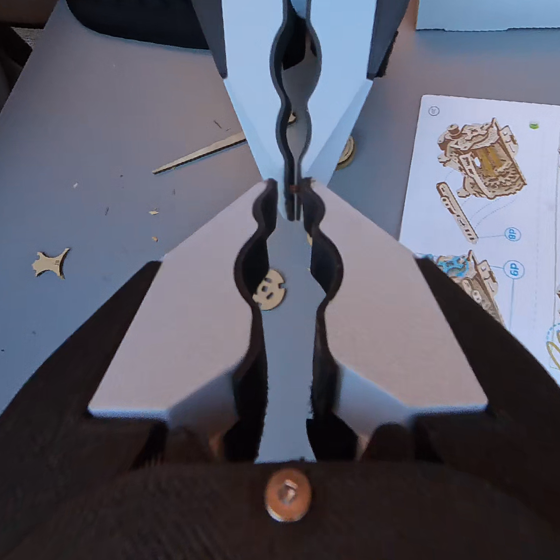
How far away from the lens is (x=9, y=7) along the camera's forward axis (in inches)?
18.54

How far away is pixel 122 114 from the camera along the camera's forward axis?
0.935ft

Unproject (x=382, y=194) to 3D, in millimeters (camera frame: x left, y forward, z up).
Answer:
(-62, 232, 52)

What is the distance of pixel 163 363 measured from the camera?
0.247ft

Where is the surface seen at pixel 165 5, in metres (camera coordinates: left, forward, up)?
(0.083, 0.267, 0.201)

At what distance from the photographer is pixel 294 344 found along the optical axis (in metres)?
0.234

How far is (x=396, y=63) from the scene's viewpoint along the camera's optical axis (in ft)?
0.788

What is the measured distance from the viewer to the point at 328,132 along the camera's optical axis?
0.152 metres

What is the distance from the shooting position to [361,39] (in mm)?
139

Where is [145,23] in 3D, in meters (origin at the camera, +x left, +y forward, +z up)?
(0.099, 0.273, 0.190)

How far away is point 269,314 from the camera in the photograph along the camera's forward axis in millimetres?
239

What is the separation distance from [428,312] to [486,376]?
1.6cm

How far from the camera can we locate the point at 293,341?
0.234 meters
